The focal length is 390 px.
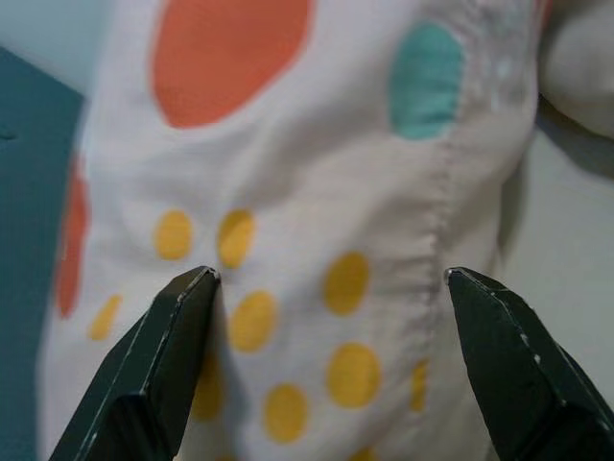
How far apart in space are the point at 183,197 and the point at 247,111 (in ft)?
0.10

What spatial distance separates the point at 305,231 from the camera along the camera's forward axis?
9.7cm

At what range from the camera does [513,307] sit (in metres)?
0.08

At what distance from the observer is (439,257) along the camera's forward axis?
4.17 inches

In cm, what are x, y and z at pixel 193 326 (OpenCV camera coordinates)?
(-2.6, 2.2, 8.7)

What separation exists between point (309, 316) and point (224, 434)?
36 mm

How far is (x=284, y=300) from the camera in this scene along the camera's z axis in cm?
9.4

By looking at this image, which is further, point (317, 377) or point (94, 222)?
point (94, 222)

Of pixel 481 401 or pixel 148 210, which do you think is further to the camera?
pixel 148 210

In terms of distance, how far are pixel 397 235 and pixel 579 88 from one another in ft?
0.37

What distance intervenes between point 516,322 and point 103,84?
0.14m

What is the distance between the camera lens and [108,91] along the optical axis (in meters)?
0.13

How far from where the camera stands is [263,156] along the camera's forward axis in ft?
0.33

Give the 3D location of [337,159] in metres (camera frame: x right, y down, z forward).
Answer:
(0.007, -0.018, 0.100)

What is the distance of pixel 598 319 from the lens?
0.488ft

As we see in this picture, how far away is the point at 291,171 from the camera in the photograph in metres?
0.10

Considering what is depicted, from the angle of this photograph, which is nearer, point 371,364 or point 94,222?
point 371,364

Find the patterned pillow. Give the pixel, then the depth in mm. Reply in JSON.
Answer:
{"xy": [317, 193], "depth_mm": 100}
